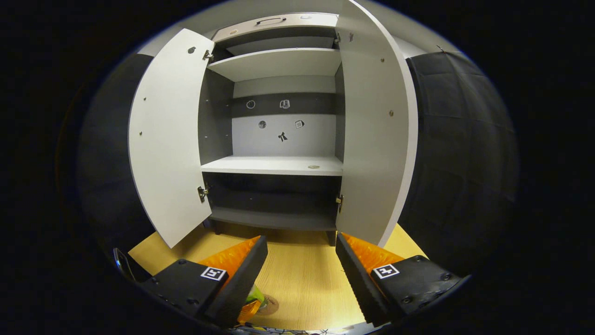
When pixel (264, 231) and pixel (180, 129) are compared by camera distance, the farther is pixel (264, 231).
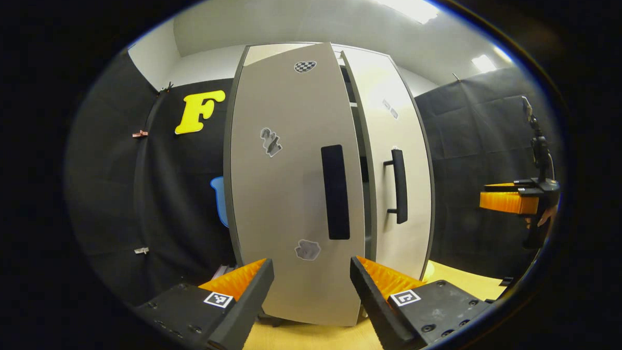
When pixel (441, 230) and pixel (178, 140) are compared by camera distance, the farther is pixel (441, 230).
